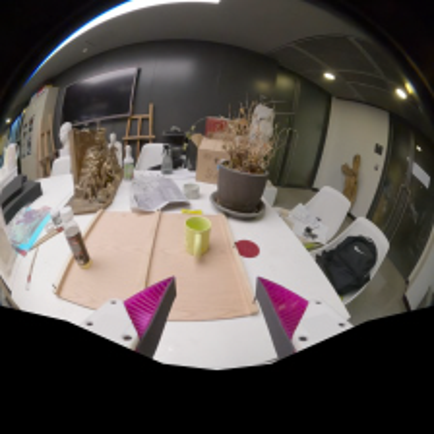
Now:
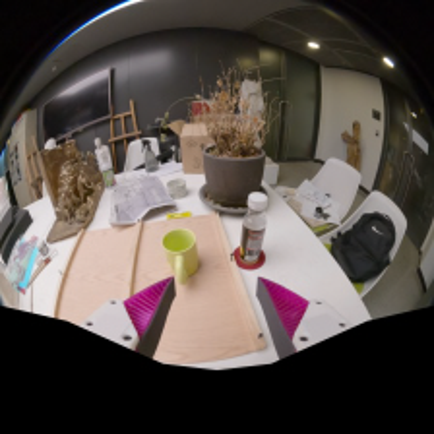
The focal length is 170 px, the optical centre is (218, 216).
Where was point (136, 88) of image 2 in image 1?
[158, 93]
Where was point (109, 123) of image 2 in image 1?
[126, 121]
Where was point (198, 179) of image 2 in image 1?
[208, 187]
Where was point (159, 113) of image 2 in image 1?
[177, 122]
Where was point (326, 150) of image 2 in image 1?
[324, 180]
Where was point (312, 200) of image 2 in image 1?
[303, 221]
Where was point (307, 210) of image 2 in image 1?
[297, 229]
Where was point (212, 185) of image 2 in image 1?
[222, 191]
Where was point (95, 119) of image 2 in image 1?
[114, 114]
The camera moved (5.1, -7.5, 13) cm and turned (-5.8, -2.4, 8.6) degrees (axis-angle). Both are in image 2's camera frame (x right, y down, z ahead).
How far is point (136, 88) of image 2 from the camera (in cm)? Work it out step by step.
Match in image 1: (158, 93)
Lens distortion: too large to triangulate
Estimated depth ≈ 165.2 cm
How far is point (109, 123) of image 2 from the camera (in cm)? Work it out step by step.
Match in image 1: (126, 121)
Lens distortion: too large to triangulate
Estimated depth ≈ 180.5 cm
